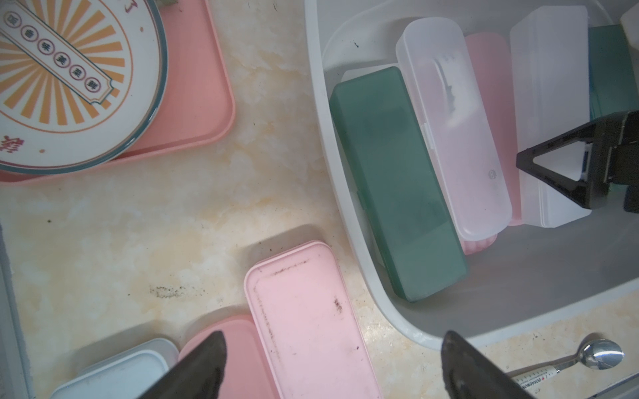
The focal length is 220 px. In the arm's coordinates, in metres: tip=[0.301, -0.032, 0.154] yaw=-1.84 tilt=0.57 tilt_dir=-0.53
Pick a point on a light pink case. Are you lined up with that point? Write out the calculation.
Light pink case: at (294, 286)
Spot straight below the gripper: (305, 277)
Offset right in the image ≈ -0.011 m
Offset up in the image ≈ -0.006 m
Image right, in the arm's axes = (cos(yaw), sin(yaw)) = (cos(-1.84), sin(-1.84)) = (-0.266, -0.964)
Image up, in the arm's axes = (-sin(yaw), cos(yaw)) = (0.964, -0.266)
Move = offset right * image right + offset up * image up = -0.011 * (-0.266, -0.964) + (-0.006) * (0.964, -0.266) = (-0.003, 0.012) m
New position = tip + move = (0.301, -0.032) + (-0.003, 0.012) = (0.298, -0.020) m
Distance to move = sqrt((-0.003)^2 + 0.012^2) = 0.012 m
Lined up (within 0.02 m)? 0.012 < 0.02, so yes
